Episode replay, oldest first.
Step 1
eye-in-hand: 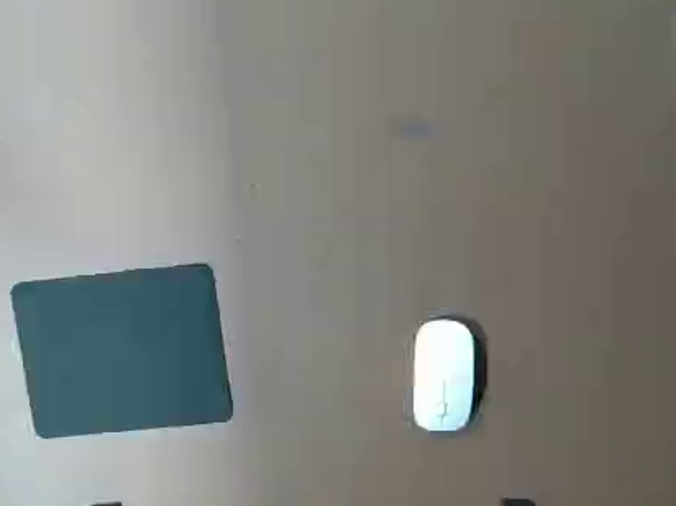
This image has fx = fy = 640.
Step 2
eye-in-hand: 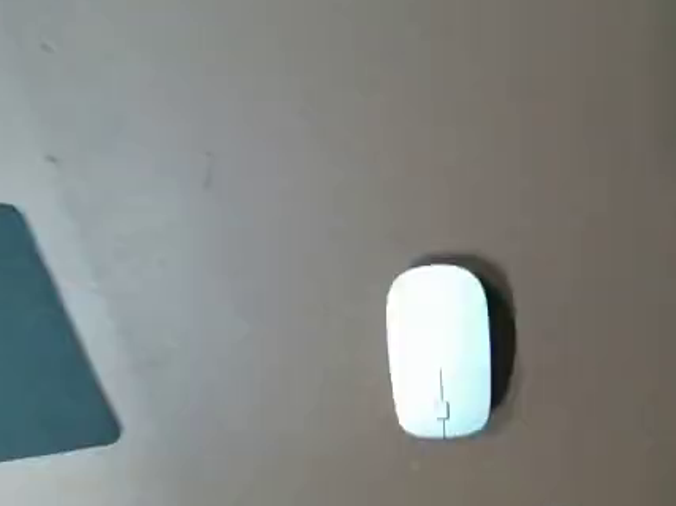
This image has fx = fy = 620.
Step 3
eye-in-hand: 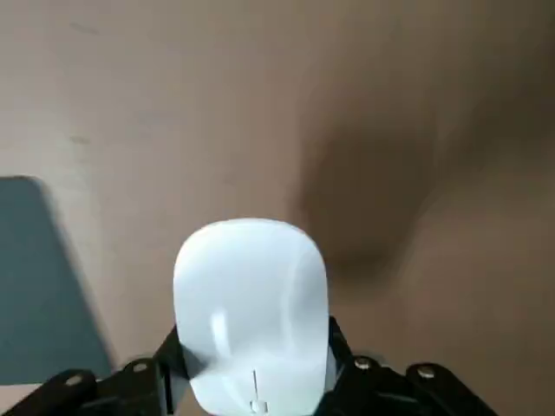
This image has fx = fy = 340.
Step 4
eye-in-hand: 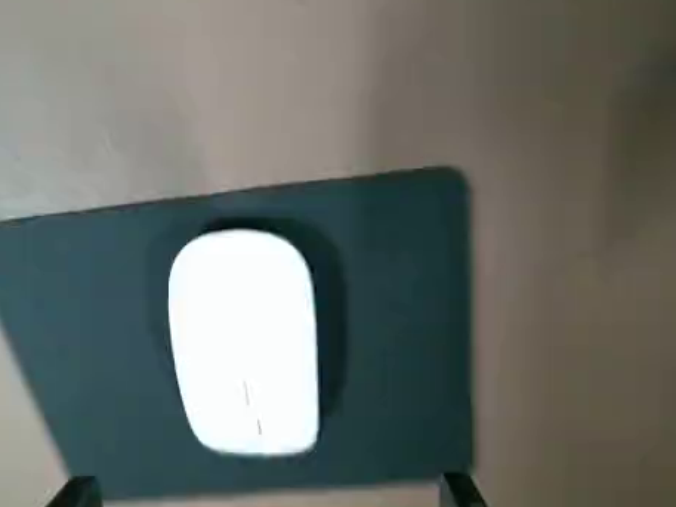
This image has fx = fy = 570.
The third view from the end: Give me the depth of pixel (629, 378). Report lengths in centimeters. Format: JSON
{"result_cm": 36.2}
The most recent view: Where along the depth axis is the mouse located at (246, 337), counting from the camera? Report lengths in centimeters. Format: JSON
{"result_cm": 23.6}
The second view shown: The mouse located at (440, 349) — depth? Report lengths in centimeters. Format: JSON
{"result_cm": 35.3}
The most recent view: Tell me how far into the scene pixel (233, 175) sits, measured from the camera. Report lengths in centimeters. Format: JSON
{"result_cm": 22.6}
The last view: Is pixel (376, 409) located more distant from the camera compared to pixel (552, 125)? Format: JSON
{"result": true}
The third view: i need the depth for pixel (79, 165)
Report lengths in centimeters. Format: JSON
{"result_cm": 18.2}
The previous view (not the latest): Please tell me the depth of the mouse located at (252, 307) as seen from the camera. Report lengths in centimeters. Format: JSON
{"result_cm": 12.4}
